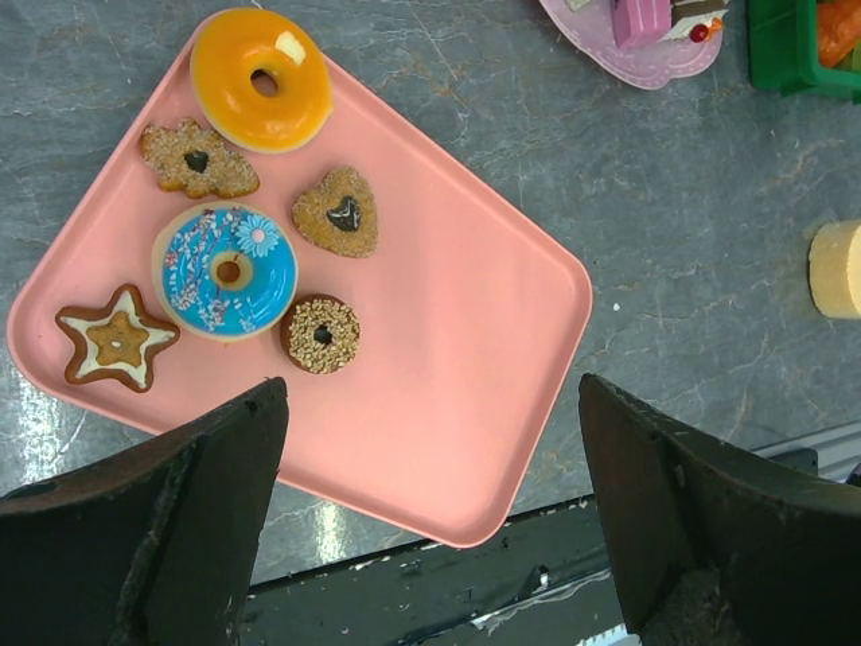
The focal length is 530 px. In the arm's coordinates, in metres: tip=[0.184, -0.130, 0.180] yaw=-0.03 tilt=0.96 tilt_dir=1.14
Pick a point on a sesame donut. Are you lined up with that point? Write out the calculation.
Sesame donut: pixel (318, 326)
Spot straight below the gripper: (293, 358)
Error right in the picture ≈ 0.013 m
Error up in the picture ≈ 0.017 m
Picture right, in the arm's axes = (cos(yaw), sin(yaw)) = (cos(-0.03), sin(-0.03)) = (1.000, -0.030)
Picture up, in the arm's axes = (-sin(yaw), cos(yaw)) = (0.030, 1.000)
Move = error right * picture right + error up * picture up = 0.013 * (1.000, -0.030) + 0.017 * (0.030, 1.000) = (0.014, 0.017) m
Goal = tip + move = (0.184, -0.130) + (0.014, 0.017) = (0.198, -0.113) m
Length of the move = sqrt(0.014^2 + 0.017^2) = 0.022 m
Lined up (within 0.02 m)? 0.022 >= 0.02, so no
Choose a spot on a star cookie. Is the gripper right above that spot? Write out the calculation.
Star cookie: pixel (117, 339)
Spot straight below the gripper: (293, 358)
Error right in the picture ≈ -0.081 m
Error up in the picture ≈ 0.013 m
Picture right, in the arm's axes = (cos(yaw), sin(yaw)) = (cos(-0.03), sin(-0.03)) = (1.000, -0.030)
Picture up, in the arm's axes = (-sin(yaw), cos(yaw)) = (0.030, 1.000)
Move = error right * picture right + error up * picture up = -0.081 * (1.000, -0.030) + 0.013 * (0.030, 1.000) = (-0.081, 0.015) m
Goal = tip + move = (0.184, -0.130) + (-0.081, 0.015) = (0.103, -0.115) m
Length of the move = sqrt((-0.081)^2 + 0.015^2) = 0.082 m
Lined up (within 0.02 m)? 0.082 >= 0.02, so no
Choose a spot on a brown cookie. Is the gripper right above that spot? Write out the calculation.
Brown cookie: pixel (190, 158)
Spot straight below the gripper: (293, 358)
Error right in the picture ≈ -0.050 m
Error up in the picture ≈ 0.103 m
Picture right, in the arm's axes = (cos(yaw), sin(yaw)) = (cos(-0.03), sin(-0.03)) = (1.000, -0.030)
Picture up, in the arm's axes = (-sin(yaw), cos(yaw)) = (0.030, 1.000)
Move = error right * picture right + error up * picture up = -0.050 * (1.000, -0.030) + 0.103 * (0.030, 1.000) = (-0.047, 0.104) m
Goal = tip + move = (0.184, -0.130) + (-0.047, 0.104) = (0.137, -0.026) m
Length of the move = sqrt((-0.047)^2 + 0.104^2) = 0.114 m
Lined up (within 0.02 m)? 0.114 >= 0.02, so no
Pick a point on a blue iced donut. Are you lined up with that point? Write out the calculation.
Blue iced donut: pixel (222, 259)
Spot straight below the gripper: (293, 358)
Error right in the picture ≈ -0.037 m
Error up in the picture ≈ 0.051 m
Picture right, in the arm's axes = (cos(yaw), sin(yaw)) = (cos(-0.03), sin(-0.03)) = (1.000, -0.030)
Picture up, in the arm's axes = (-sin(yaw), cos(yaw)) = (0.030, 1.000)
Move = error right * picture right + error up * picture up = -0.037 * (1.000, -0.030) + 0.051 * (0.030, 1.000) = (-0.035, 0.052) m
Goal = tip + move = (0.184, -0.130) + (-0.035, 0.052) = (0.149, -0.078) m
Length of the move = sqrt((-0.035)^2 + 0.052^2) = 0.063 m
Lined up (within 0.02 m)? 0.063 >= 0.02, so no
